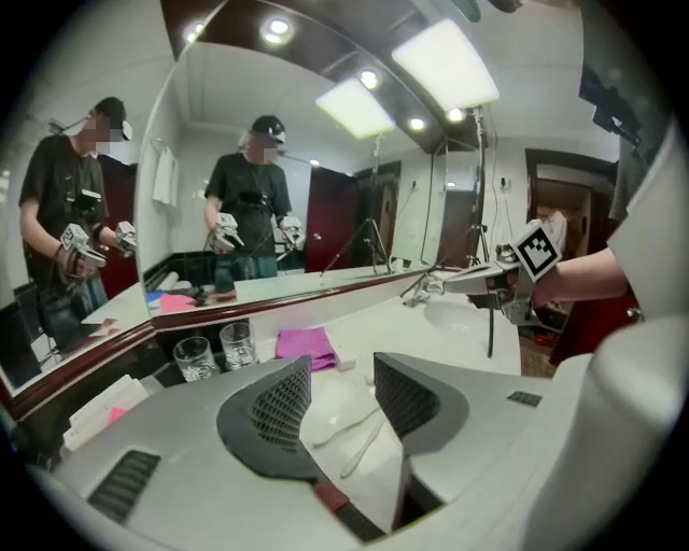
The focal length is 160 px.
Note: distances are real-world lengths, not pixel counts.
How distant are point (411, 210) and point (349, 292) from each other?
133.7 cm

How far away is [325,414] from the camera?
242 mm

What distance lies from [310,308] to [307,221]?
1554 millimetres

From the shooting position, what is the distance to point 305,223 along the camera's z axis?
74.89 inches

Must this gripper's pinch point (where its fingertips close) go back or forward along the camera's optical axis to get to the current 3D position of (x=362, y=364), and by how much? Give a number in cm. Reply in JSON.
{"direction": "forward", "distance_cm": 26.9}

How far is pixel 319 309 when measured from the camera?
522 mm

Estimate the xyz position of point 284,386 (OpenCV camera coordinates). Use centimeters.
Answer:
(-3.0, 6.2, 7.5)

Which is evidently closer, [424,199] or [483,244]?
[483,244]

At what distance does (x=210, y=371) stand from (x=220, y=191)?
0.91 metres

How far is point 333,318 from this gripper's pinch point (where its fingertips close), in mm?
478

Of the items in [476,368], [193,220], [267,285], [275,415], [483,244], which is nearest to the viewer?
[275,415]

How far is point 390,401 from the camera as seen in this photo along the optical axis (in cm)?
8.2

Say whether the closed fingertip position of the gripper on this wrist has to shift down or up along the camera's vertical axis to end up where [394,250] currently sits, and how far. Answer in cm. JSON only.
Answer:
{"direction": "up", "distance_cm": 30.3}

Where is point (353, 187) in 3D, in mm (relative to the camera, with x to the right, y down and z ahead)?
(175, -1194, 2122)

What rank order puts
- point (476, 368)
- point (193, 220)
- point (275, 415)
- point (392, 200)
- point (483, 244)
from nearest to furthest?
point (275, 415) → point (476, 368) → point (483, 244) → point (193, 220) → point (392, 200)

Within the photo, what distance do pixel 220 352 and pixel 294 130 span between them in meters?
1.93

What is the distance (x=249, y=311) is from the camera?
377 millimetres

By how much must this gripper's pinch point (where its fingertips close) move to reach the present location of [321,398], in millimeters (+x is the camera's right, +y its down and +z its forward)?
(-47, 198, 166)

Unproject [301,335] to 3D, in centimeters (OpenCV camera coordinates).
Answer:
(-11.6, 18.5, 45.6)

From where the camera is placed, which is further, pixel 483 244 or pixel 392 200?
pixel 392 200

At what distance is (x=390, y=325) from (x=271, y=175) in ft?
3.36

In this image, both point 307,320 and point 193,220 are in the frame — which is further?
point 193,220

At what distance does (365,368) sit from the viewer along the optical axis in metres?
0.36

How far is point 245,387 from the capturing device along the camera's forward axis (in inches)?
2.41

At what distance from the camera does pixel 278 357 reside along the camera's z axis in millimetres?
360

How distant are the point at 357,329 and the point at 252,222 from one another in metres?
0.82

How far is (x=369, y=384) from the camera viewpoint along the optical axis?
31.7 centimetres
